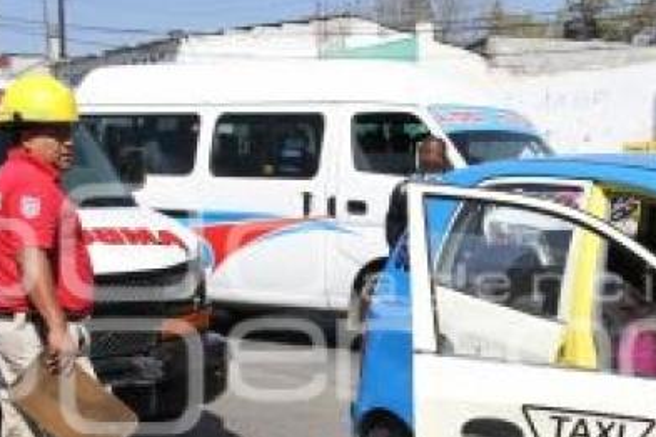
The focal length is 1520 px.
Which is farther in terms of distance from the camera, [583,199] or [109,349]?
[109,349]

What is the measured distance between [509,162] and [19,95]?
6.19 ft

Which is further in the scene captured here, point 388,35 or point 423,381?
point 388,35

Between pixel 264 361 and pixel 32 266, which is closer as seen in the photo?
pixel 32 266

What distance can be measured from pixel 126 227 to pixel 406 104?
5.02 m

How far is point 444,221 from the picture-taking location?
5.54 meters

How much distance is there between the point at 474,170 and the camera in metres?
6.11

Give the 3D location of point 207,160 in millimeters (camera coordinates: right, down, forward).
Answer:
(-1069, -511, 13678)

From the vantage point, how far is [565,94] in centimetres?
2604

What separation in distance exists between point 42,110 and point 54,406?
1116 mm

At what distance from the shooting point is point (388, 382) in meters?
6.21

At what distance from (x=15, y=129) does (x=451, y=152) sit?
6.54 m

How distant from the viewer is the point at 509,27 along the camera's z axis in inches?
2439

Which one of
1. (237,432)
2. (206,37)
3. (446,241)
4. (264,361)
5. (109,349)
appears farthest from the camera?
(206,37)

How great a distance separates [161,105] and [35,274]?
28.5 feet

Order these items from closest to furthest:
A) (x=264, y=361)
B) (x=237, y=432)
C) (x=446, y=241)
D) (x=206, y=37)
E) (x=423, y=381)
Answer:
(x=423, y=381) < (x=446, y=241) < (x=237, y=432) < (x=264, y=361) < (x=206, y=37)

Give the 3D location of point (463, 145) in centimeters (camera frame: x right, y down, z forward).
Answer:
(110, -59, 1236)

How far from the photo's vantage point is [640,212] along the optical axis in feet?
16.9

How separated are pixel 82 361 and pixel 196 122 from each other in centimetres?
815

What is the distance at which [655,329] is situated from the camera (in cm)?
475

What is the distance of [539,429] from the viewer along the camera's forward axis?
453 centimetres

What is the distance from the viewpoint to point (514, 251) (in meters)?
5.46

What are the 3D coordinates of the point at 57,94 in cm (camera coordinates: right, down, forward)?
(-102, -47, 584)
